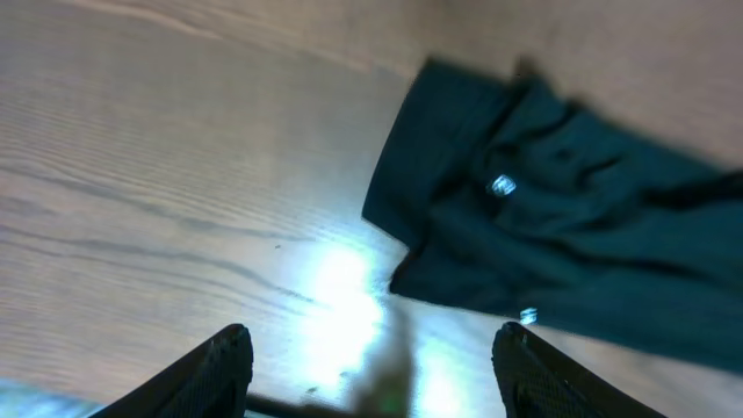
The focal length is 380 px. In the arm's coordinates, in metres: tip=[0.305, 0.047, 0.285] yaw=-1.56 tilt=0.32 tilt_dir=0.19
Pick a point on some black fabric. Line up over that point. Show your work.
Black fabric: at (605, 247)
Going straight down, the gripper lands at: (390, 201)
Gap right in the picture ~ 0.213 m
Gap up in the picture ~ -0.041 m
Picture right, in the arm's axes = (cos(yaw), sin(yaw)) = (cos(-1.56), sin(-1.56)) = (0.011, -1.000)
Picture up, in the arm's axes = (-sin(yaw), cos(yaw)) = (1.000, 0.011)
Move = gap right * picture right + gap up * picture up = 0.213 * (0.011, -1.000) + (-0.041) * (1.000, 0.011) = (-0.039, -0.213) m
Target = tip + move = (0.305, 0.047) + (-0.039, -0.213) = (0.266, -0.166) m
Length of the move = sqrt((-0.039)**2 + (-0.213)**2) = 0.217 m
Lined up already (within 0.02 m)? 0.217 >= 0.02, so no
